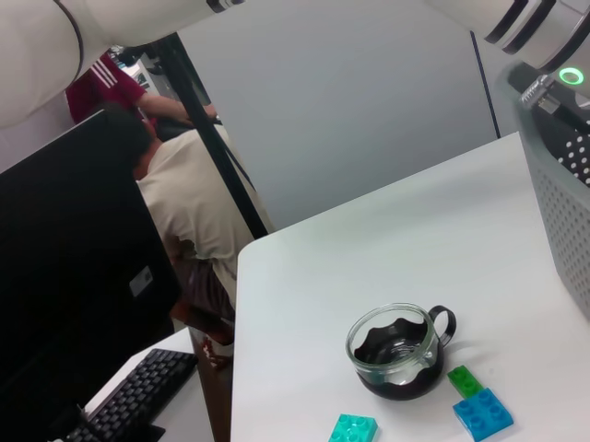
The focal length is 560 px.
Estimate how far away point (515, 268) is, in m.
0.53
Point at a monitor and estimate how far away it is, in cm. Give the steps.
Location: (75, 277)
Edge pixels: (90, 117), (90, 399)
Apparent span = 399 − 117 = 282 px
Real span ≈ 41.1 cm
Distance = focal length × real span ÷ apparent span = 560 × 41.1 ÷ 282 = 81.6 cm
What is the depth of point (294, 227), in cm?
79.2
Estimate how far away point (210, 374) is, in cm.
97.7
